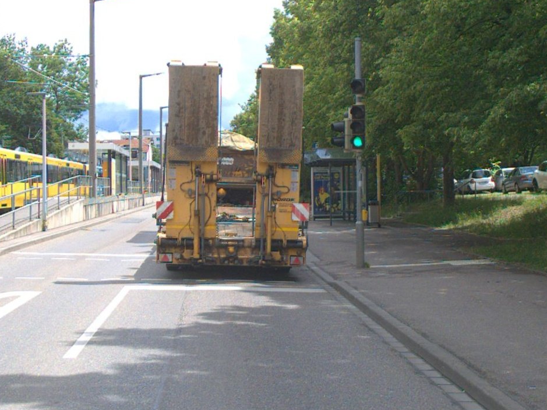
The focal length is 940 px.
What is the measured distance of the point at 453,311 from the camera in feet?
36.5

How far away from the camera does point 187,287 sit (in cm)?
1439

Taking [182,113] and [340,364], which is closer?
[340,364]

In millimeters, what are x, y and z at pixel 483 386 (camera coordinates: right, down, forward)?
(1596, 1317, 7262)

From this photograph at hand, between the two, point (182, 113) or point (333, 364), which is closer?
point (333, 364)

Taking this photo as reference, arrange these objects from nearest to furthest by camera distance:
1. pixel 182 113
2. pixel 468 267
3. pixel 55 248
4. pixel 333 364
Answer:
pixel 333 364 → pixel 182 113 → pixel 468 267 → pixel 55 248

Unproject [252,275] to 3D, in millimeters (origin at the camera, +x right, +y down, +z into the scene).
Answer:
(-377, 1179, 16635)

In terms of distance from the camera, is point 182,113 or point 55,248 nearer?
point 182,113

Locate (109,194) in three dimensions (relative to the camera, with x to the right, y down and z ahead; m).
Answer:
(-8.61, -0.52, 49.21)

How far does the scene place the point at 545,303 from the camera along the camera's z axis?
11.7 meters

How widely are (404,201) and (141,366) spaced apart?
38125 millimetres

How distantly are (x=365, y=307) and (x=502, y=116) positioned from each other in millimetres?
5540

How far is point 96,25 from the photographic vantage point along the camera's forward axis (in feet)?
139

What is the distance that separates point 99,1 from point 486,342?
118 ft

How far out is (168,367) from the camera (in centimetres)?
800

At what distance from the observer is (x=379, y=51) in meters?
22.9

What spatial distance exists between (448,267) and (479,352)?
8.82m

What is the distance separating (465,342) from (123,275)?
849 centimetres

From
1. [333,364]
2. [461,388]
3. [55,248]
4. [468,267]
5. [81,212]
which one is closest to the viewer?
[461,388]

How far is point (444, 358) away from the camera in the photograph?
27.2 ft

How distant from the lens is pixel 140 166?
233 feet

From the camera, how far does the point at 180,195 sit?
1528 cm

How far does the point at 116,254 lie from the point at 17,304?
9.20 meters
